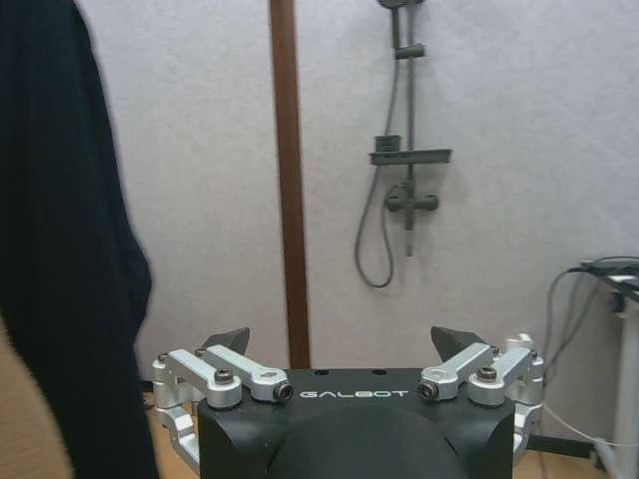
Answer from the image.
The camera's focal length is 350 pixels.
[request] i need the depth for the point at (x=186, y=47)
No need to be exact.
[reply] Close to 1.4 metres.
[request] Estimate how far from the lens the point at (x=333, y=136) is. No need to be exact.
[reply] Roughly 1.3 metres from the viewpoint.
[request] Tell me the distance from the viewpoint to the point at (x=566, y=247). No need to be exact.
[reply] It's about 1.1 metres away.
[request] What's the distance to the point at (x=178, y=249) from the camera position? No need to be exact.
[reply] About 1.5 metres.
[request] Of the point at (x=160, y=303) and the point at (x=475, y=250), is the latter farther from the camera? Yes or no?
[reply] no
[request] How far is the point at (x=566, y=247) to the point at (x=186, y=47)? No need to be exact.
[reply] About 1.5 metres apart.
